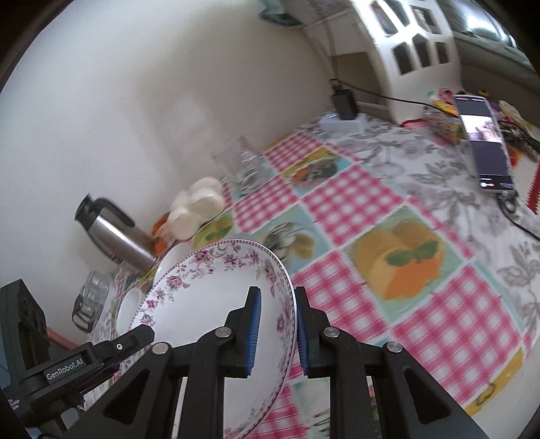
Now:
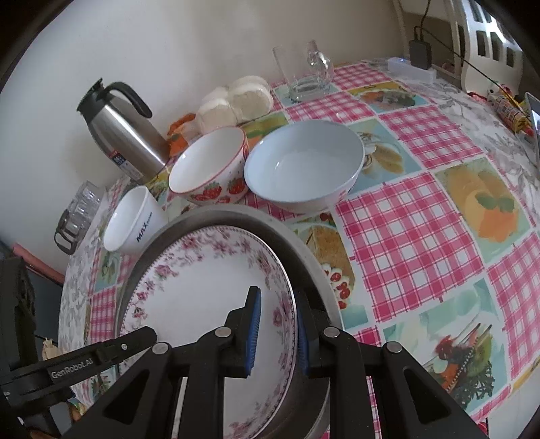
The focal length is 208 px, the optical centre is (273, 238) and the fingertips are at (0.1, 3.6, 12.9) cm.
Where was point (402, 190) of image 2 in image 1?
[311, 274]
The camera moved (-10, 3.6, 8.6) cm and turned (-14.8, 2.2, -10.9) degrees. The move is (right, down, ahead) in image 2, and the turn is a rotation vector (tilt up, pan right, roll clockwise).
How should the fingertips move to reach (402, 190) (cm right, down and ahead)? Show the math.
Match in image 1: (311, 274)
Lens distortion: too large to triangulate
Estimated depth ≈ 18.3 cm
Right of the camera ≈ 13.4 cm
Down from the camera ≈ -5.0 cm
Offset = (right, down, depth) − fingertips = (13.4, -5.0, 18.3) − (0.1, 3.6, 12.9) = (13.3, -8.6, 5.4) cm
Would the fingertips close on that exact spot? no
